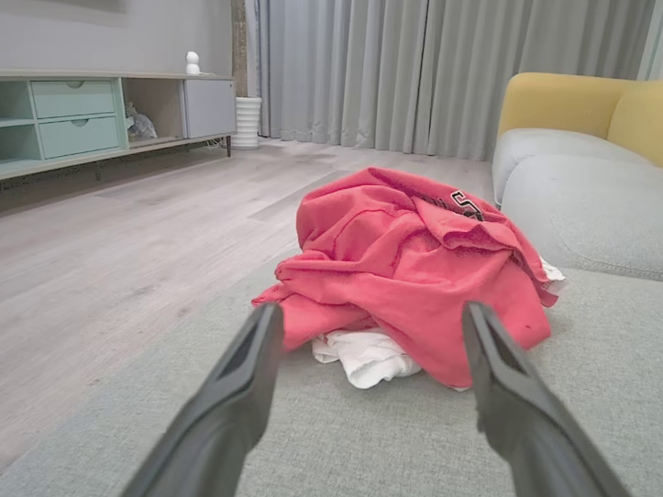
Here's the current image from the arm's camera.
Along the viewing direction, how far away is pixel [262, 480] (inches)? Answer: 8.7 inches, roughly.
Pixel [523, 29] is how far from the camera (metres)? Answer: The depth is 3.275 metres.
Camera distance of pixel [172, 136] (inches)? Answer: The depth is 104.3 inches.
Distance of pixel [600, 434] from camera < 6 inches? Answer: no
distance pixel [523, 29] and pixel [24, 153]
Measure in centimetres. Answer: Somewhere around 321.2 centimetres.
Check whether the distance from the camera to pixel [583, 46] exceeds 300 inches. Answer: no
